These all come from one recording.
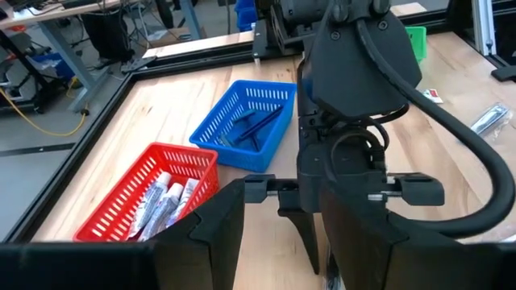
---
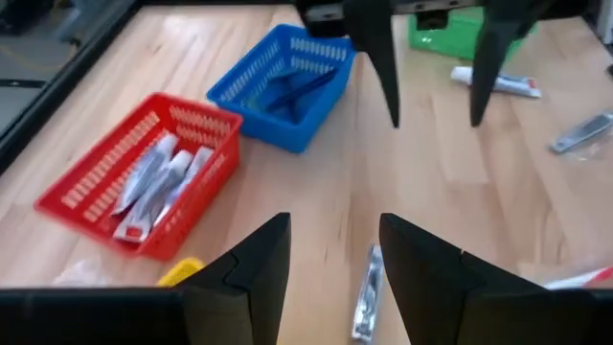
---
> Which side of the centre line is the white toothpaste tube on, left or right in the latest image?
Left
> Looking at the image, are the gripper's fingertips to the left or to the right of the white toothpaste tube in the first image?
Right
